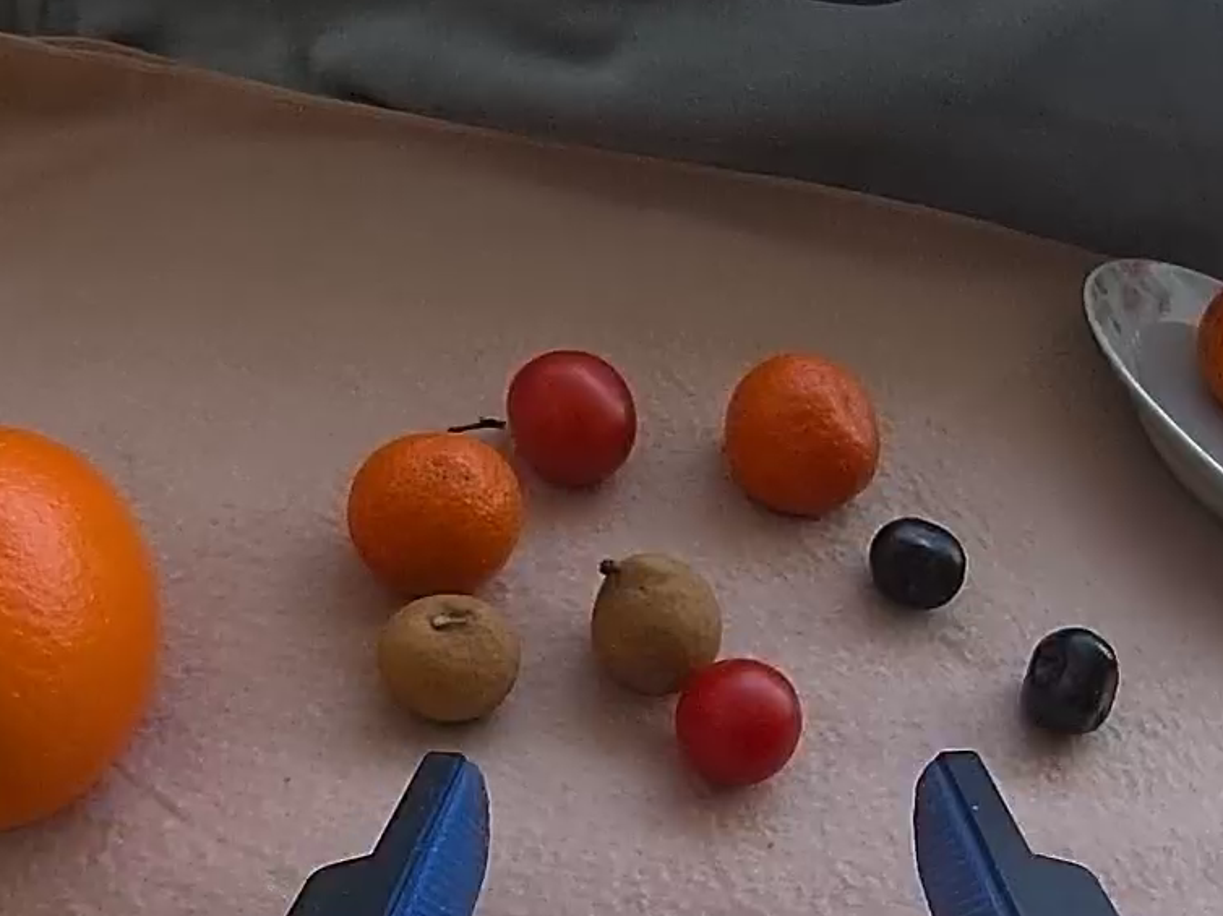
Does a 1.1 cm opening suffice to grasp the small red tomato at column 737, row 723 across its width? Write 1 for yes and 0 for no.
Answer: 0
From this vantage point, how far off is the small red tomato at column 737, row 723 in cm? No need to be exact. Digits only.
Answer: 18
